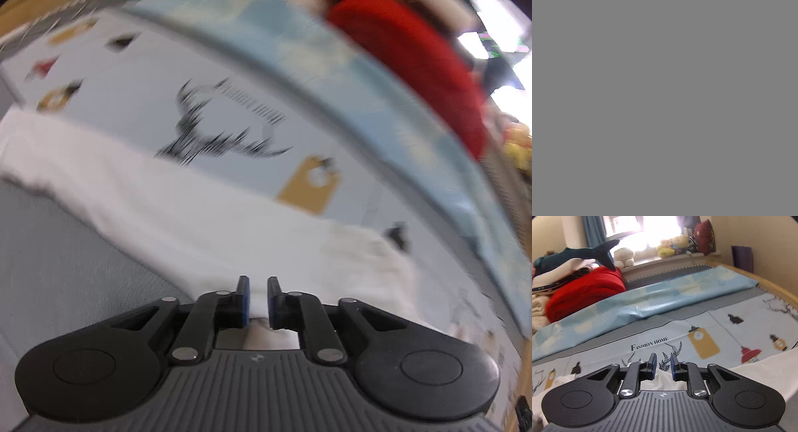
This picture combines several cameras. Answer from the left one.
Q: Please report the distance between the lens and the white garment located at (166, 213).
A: About 9.7 inches
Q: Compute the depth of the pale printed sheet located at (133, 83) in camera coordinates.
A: About 11.6 inches
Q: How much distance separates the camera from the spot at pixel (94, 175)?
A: About 9.1 inches
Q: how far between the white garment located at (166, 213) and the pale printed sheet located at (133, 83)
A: About 8.9 inches
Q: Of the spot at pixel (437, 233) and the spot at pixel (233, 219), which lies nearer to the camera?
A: The spot at pixel (233, 219)
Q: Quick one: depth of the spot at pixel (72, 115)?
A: About 9.6 inches
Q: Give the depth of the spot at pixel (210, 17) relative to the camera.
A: About 16.1 inches
